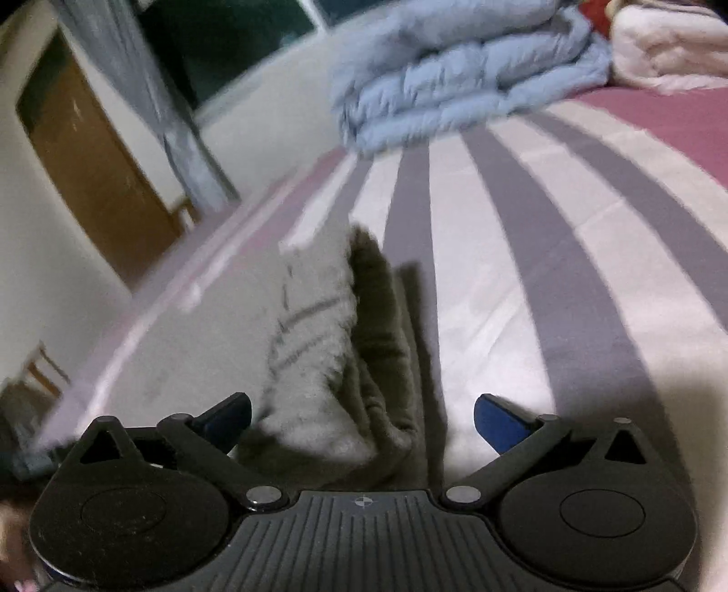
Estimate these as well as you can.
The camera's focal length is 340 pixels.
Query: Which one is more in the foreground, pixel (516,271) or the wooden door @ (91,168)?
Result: Pixel (516,271).
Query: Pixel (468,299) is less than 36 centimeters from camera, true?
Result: Yes.
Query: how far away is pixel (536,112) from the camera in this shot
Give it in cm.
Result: Roughly 39.6 centimeters.
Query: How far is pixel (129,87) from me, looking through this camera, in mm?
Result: Roughly 1093 millimeters.
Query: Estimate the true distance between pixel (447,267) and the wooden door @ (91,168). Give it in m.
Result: Roughly 2.316 meters.
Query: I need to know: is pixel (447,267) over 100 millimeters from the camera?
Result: Yes.
